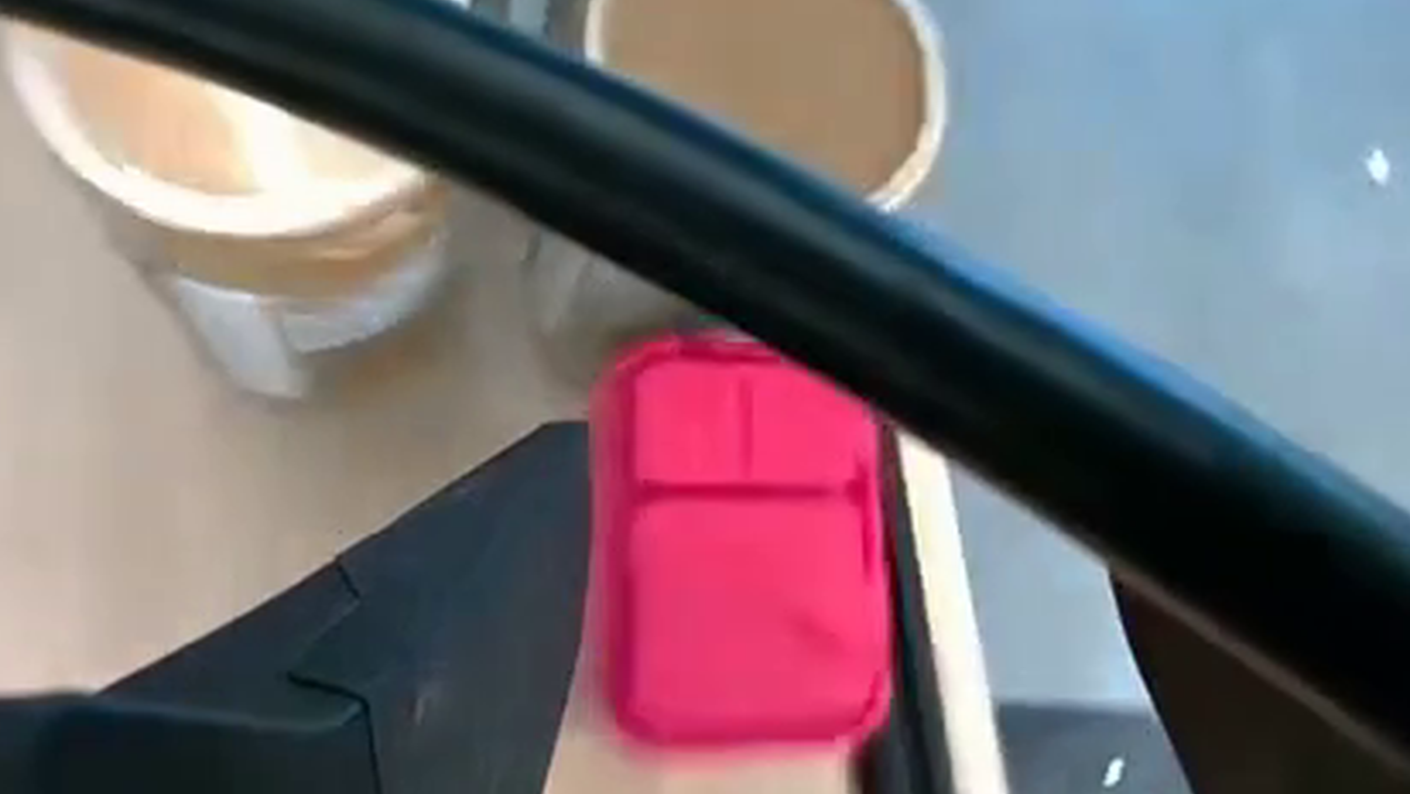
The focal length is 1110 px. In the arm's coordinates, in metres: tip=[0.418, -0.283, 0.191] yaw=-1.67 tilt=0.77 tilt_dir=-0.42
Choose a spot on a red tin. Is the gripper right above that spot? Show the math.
Red tin: at (744, 528)
Where the gripper would land: (680, 555)
Offset right in the picture ≈ 0.011 m
Offset up in the picture ≈ 0.004 m
Picture right, in the arm's axes = (cos(yaw), sin(yaw)) = (cos(-1.67), sin(-1.67)) = (-0.099, -0.995)
Picture up, in the arm's axes = (-sin(yaw), cos(yaw)) = (0.995, -0.099)
Move = offset right * picture right + offset up * picture up = 0.011 * (-0.099, -0.995) + 0.004 * (0.995, -0.099) = (0.003, -0.011) m
Target = tip + move = (0.418, -0.283) + (0.003, -0.011) = (0.421, -0.294) m
Length of the move = sqrt(0.003^2 + (-0.011)^2) = 0.011 m
Lined up (within 0.02 m)? 0.011 < 0.02, so yes
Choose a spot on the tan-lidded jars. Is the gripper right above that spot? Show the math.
Tan-lidded jars: at (761, 53)
Where the gripper would land: (680, 555)
Offset right in the picture ≈ 0.004 m
Offset up in the picture ≈ 0.072 m
Picture right, in the arm's axes = (cos(yaw), sin(yaw)) = (cos(-1.67), sin(-1.67)) = (-0.099, -0.995)
Picture up, in the arm's axes = (-sin(yaw), cos(yaw)) = (0.995, -0.099)
Move = offset right * picture right + offset up * picture up = 0.004 * (-0.099, -0.995) + 0.072 * (0.995, -0.099) = (0.071, -0.011) m
Target = tip + move = (0.418, -0.283) + (0.071, -0.011) = (0.489, -0.294) m
Length of the move = sqrt(0.071^2 + (-0.011)^2) = 0.072 m
Lined up (within 0.02 m)? 0.072 >= 0.02, so no
